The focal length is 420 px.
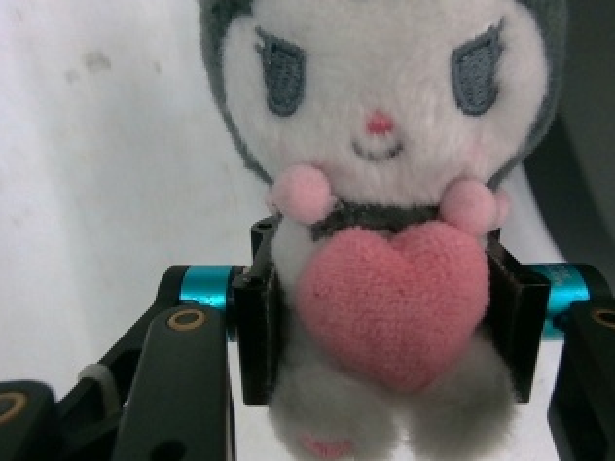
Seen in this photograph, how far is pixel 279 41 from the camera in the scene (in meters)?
0.063

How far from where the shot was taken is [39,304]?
0.476 feet

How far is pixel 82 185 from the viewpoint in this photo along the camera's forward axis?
0.481 feet

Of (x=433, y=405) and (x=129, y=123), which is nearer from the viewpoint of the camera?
(x=433, y=405)

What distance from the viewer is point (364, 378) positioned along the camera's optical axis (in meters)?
0.071

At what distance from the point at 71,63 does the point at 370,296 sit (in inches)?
5.51

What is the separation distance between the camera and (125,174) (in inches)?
5.79

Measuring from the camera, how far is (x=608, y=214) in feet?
0.485

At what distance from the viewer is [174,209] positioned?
147 millimetres

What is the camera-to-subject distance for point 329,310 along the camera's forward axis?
0.226ft

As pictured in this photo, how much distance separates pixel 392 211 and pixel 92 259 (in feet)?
0.378

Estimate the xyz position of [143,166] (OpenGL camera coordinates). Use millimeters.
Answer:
(-56, 22, -147)

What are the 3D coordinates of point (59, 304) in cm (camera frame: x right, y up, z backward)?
(-8.3, -2.5, -14.5)

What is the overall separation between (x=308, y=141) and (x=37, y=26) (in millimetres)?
135

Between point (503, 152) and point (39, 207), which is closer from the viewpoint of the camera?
point (503, 152)

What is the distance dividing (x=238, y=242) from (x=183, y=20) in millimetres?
80

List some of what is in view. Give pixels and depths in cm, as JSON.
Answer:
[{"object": "plush toy", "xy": [382, 193], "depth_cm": 7.0}]
